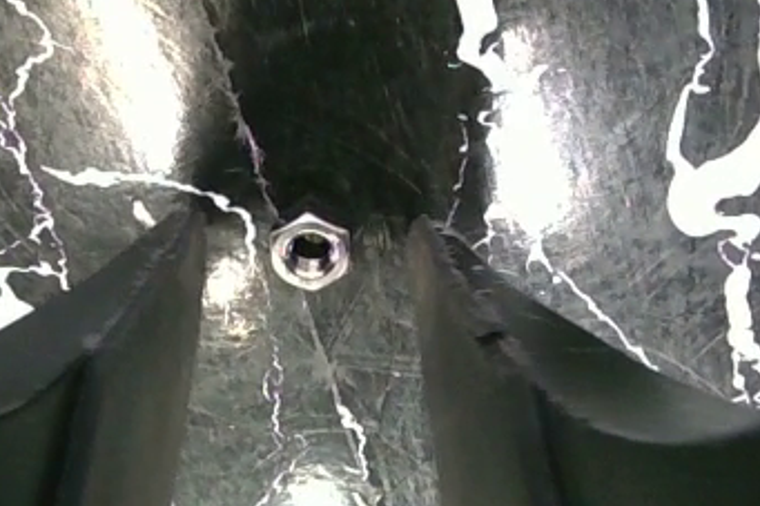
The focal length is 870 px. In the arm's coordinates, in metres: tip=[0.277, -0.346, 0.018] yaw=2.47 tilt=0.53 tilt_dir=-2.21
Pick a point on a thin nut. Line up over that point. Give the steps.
Thin nut: pixel (306, 253)
Where the gripper would land: (307, 229)
Offset right in the picture: about -0.001 m
Offset up in the picture: about -0.006 m
Picture right, in the arm's axes = (cos(yaw), sin(yaw)) = (cos(2.47), sin(2.47)) = (-0.783, 0.622)
Picture up, in the arm's axes = (-sin(yaw), cos(yaw)) = (-0.622, -0.783)
Move = offset right * picture right + offset up * picture up = -0.001 * (-0.783, 0.622) + (-0.006) * (-0.622, -0.783) = (0.005, 0.004) m
New position = tip + move = (0.277, -0.346) + (0.005, 0.004) = (0.282, -0.342) m
Distance to move = sqrt(0.005^2 + 0.004^2) = 0.006 m
Lined up to begin with (within 0.02 m)? 0.006 < 0.02, so yes
